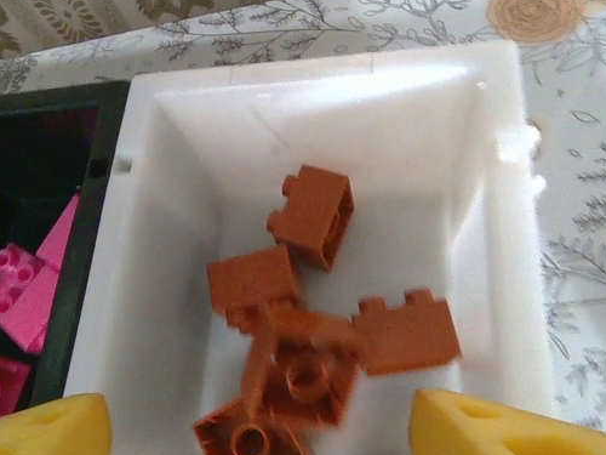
> Direction in the image for moving the white bin at [324, 79] to the blurred orange brick at [306, 369]? Answer up or down.
down
> Should the gripper translate right or left in the image frame to decrease separation from the blurred orange brick at [306, 369]?
right
> to avoid bumping into the white bin at [324, 79], should the gripper go left or right?
left
> Would the gripper's fingertips be short of the white bin at [324, 79] after a 10 cm push forward? Write 1 for yes and 0 for no.
0
> Is 12 cm of forward travel too little to carry the fingertips to the point where they line up with the blurred orange brick at [306, 369]? Write 1 for yes and 0 for no.
0
